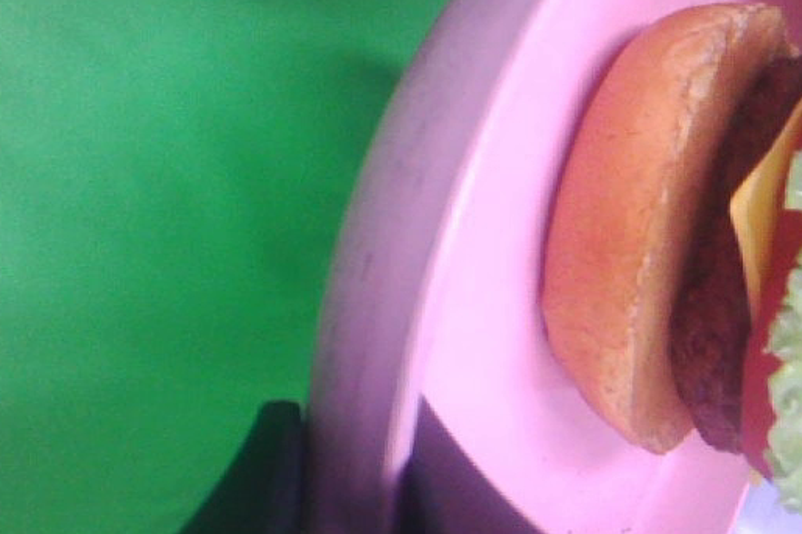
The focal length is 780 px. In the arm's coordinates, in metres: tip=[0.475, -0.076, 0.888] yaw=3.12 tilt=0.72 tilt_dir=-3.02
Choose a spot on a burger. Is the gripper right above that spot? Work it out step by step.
Burger: at (653, 217)
Going straight down, the gripper lands at: (14, 273)
Error right in the image ~ 0.060 m
Error up in the image ~ 0.031 m
Image right, in the arm's axes = (cos(yaw), sin(yaw)) = (cos(3.12), sin(3.12)) = (-1.000, 0.022)
Image up, in the arm's axes = (-sin(yaw), cos(yaw)) = (-0.022, -1.000)
Move = error right * image right + error up * image up = 0.060 * (-1.000, 0.022) + 0.031 * (-0.022, -1.000) = (-0.061, -0.030) m
Goal = tip + move = (0.475, -0.076) + (-0.061, -0.030) = (0.414, -0.106) m
Length of the move = sqrt((-0.061)**2 + (-0.030)**2) = 0.068 m
Lined up (within 0.02 m)? 0.068 >= 0.02, so no
